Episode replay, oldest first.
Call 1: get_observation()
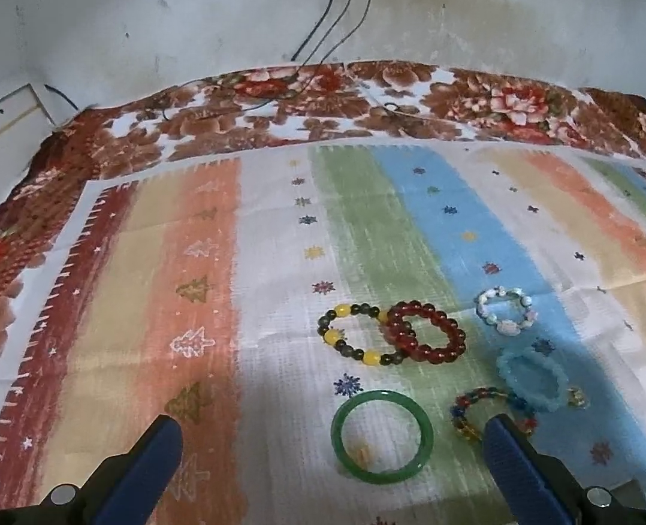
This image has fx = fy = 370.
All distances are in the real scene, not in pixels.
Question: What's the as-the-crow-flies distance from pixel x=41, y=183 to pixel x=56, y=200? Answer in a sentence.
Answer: They're about 146 mm apart.

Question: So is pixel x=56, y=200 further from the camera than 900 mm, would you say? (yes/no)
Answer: No.

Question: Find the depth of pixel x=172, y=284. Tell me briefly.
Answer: Roughly 381 mm.

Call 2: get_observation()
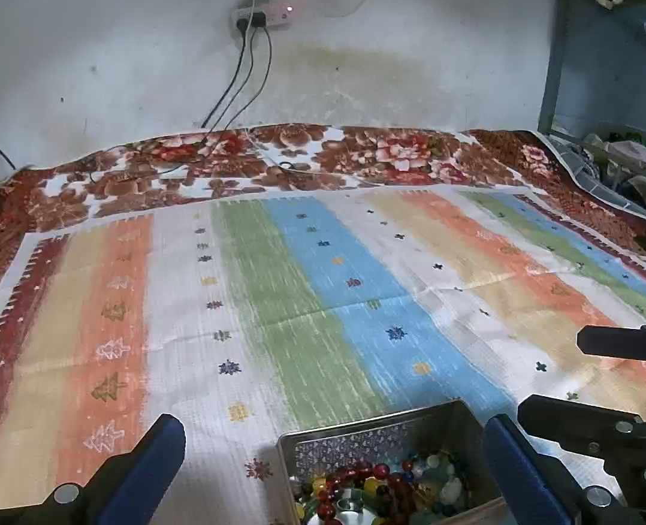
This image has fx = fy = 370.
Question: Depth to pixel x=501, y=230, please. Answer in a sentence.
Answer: It's about 729 mm away.

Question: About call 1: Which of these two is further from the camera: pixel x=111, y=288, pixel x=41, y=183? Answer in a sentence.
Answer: Pixel x=41, y=183 is deeper.

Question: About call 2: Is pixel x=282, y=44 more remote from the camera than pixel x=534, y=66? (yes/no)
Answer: No.

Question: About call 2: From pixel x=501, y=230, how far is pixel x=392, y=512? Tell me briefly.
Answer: Best guess: 663 mm.

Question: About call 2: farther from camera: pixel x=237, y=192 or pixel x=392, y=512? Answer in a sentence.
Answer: Pixel x=237, y=192 sits farther back.

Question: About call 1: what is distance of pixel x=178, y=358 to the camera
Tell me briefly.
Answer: About 303 mm from the camera.

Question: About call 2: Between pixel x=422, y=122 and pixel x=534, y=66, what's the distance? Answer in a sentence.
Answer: I'd say 629 mm.

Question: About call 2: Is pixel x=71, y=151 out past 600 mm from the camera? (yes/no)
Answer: Yes.

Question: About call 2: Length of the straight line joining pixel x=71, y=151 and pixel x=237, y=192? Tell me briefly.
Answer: Estimated: 674 mm.

